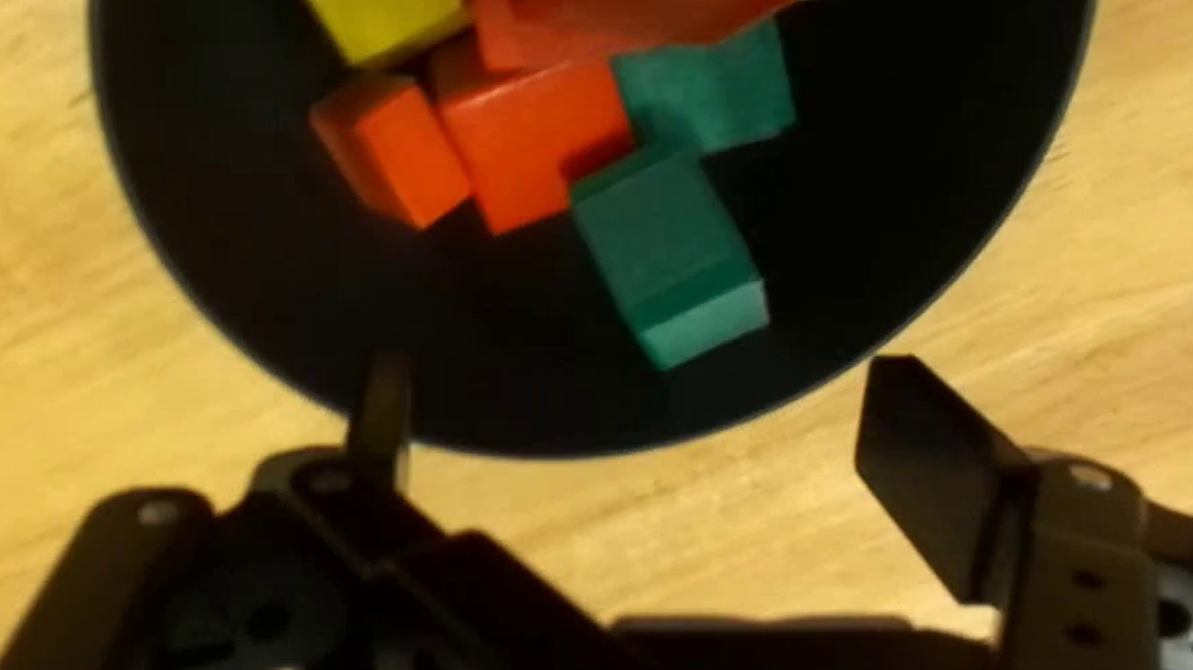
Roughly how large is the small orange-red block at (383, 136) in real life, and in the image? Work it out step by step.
True span ≈ 3.5 cm
Opposite edges: (352, 84), (435, 221)
Span in the image = √((435 − 352)² + (221 − 84)²) = 160 px
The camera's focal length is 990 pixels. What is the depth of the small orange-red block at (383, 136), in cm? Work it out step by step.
Depth = focal length × true span / span in the image = 990 × 3.5 / 160 = 21.7 cm
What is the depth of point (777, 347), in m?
0.222
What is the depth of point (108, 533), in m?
0.105
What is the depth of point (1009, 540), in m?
0.120
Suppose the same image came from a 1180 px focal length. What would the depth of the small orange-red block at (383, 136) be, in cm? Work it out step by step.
Depth = focal length × true span / span in the image = 1180 × 3.5 / 160 = 25.8 cm
